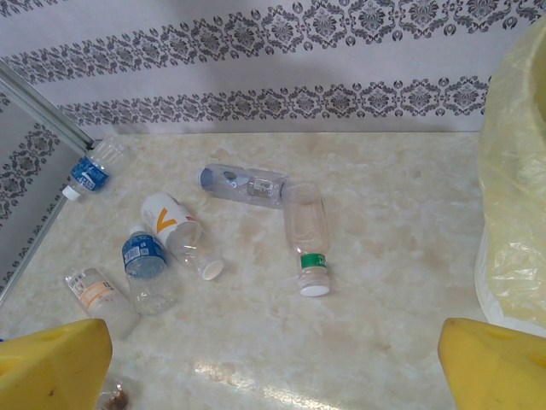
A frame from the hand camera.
1. What sign is the white-labelled bottle at (101, 301)'s horizontal offset from centre if leftward counts as positive, negative or positive?
positive
2. When a scanner sweeps this picture from top to bottom, does it reach the white-labelled bottle at (101, 301) later than the dark blue label at (86, 172)?
yes
3. If you read the image row by row starting at the bottom edge, which of the white-labelled bottle at (101, 301) or the dark blue label at (86, 172) comes up first?
the white-labelled bottle
4. Which half of the photo could be discarded by mistake without losing the white-labelled bottle at (101, 301), left or right?
right
